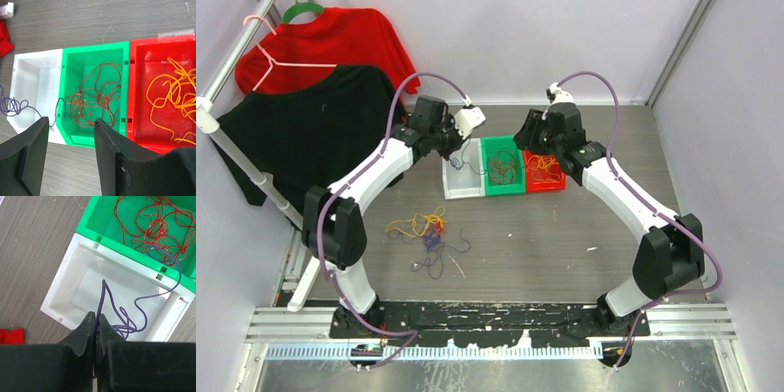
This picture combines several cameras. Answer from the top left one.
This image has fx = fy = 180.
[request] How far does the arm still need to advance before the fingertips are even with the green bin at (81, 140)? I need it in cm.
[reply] 7.2 centimeters.
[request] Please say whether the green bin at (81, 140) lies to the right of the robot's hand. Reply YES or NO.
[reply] YES.
